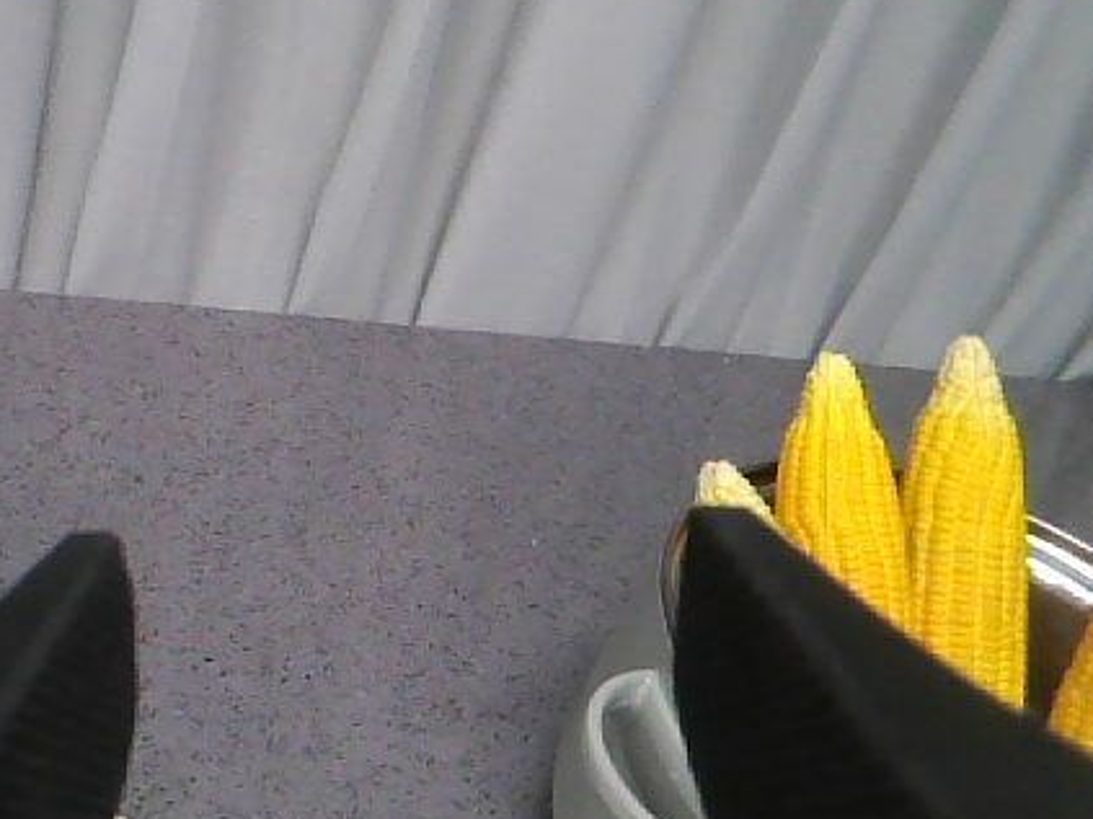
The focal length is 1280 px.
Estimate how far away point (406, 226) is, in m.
0.789
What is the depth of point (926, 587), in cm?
47.6
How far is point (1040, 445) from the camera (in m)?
0.902
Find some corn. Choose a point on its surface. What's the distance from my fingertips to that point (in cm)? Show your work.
Where the fingertips would meet: at (404, 602), depth: about 12.0 cm
Corn: at (965, 466), depth: about 48.5 cm
Forward = object depth - fingertip depth = 48.5 - 12.0 = 36.5 cm
Right of the fingertips: about 21.1 cm
Down from the fingertips: about 3.9 cm
Distance = sqrt(forward^2 + right^2 + down^2) = sqrt(36.5^2 + 21.1^2 + 3.9^2) = 42.3 cm
